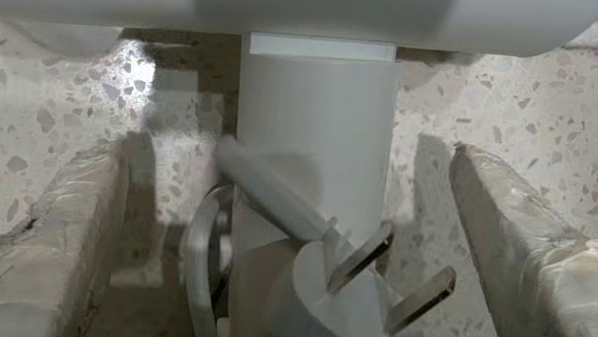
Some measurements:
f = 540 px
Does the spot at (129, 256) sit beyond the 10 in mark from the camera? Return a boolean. false
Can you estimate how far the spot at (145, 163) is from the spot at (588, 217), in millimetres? roughly 138 mm
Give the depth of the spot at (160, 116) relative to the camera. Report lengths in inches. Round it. roughly 6 in
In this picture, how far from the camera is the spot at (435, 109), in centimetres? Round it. roughly 17 cm
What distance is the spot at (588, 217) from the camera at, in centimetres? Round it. roughly 18 cm
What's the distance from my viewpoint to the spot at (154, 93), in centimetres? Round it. roughly 16 cm
